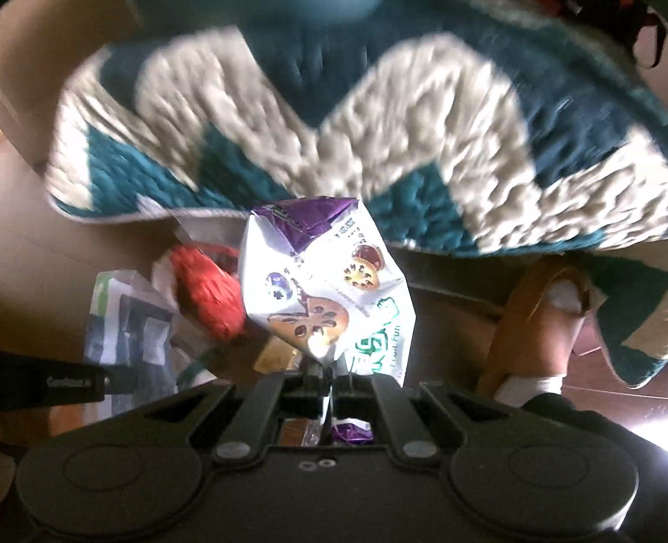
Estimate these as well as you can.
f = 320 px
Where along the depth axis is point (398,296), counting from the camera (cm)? Roughly 14.6 cm.
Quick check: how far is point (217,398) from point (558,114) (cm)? Roughly 20.6 cm.
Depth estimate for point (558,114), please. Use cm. Roughly 12.7 cm.
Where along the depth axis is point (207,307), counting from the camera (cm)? Roughly 42.3 cm.
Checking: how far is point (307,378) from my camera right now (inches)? Roughly 4.0 in.
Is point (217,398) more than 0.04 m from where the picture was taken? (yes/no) Yes.
